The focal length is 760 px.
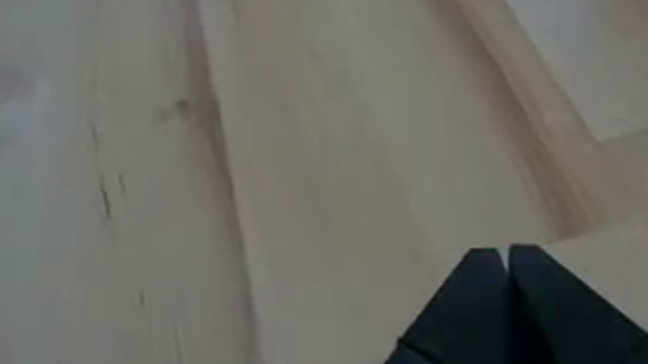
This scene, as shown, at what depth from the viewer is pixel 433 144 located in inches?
7.70

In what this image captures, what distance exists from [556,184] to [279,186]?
0.227 ft

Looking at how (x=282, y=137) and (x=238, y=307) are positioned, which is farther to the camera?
(x=282, y=137)

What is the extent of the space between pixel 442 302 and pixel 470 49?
0.480 ft

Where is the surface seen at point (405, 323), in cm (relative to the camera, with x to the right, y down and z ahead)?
(1.8, 3.0, 16.3)

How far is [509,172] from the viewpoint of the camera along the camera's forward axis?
0.19 m

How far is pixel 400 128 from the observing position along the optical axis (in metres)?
0.20

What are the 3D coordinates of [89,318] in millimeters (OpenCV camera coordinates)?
(-51, 30, 175)

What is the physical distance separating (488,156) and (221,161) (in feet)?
0.23

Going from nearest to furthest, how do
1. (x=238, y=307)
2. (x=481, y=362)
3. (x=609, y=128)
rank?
(x=481, y=362)
(x=238, y=307)
(x=609, y=128)

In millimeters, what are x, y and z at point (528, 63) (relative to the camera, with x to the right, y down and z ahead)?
(59, -34, 211)

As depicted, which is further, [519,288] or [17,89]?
[17,89]

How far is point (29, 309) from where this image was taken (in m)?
0.18

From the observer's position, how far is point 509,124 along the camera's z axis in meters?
0.20

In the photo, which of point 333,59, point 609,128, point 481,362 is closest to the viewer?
point 481,362

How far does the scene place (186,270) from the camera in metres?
0.18

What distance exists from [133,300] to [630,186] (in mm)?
120

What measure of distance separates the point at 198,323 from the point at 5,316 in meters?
0.04

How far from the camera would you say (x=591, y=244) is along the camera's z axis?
0.555ft

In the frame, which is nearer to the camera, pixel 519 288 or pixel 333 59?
pixel 519 288

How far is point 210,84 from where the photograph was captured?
8.74 inches

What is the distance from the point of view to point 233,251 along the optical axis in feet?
0.59
